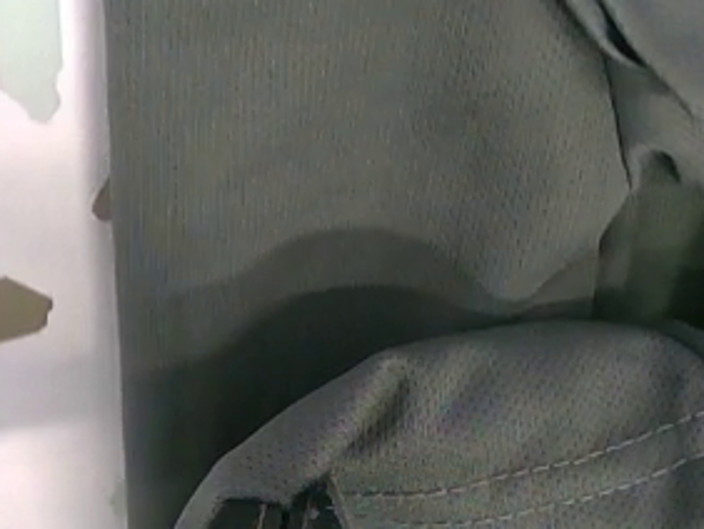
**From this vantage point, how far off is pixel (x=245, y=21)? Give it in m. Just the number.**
0.135

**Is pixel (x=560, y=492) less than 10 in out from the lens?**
yes

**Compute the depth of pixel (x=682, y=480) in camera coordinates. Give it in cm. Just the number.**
14.9

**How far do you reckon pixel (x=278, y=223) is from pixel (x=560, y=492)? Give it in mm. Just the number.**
60

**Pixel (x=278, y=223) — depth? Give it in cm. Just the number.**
14.9

